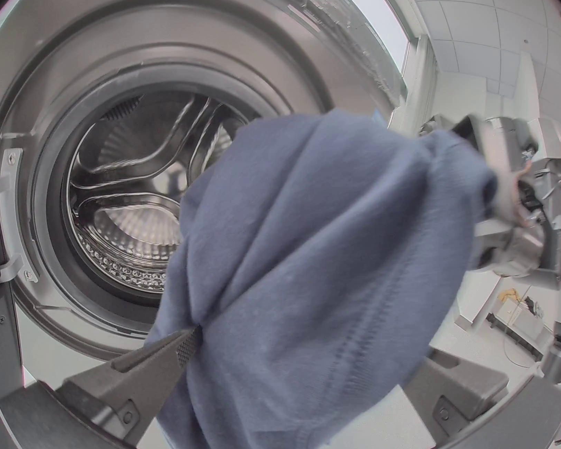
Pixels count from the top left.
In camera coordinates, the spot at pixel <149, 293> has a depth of 9 inches.
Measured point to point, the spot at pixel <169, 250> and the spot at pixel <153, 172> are 8 inches apart.
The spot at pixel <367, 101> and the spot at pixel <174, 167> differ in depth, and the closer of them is the spot at pixel <367, 101>.
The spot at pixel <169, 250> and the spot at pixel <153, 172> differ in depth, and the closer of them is the spot at pixel <153, 172>.
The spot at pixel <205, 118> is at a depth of 15 inches.
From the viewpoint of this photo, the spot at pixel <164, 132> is 13 inches away.
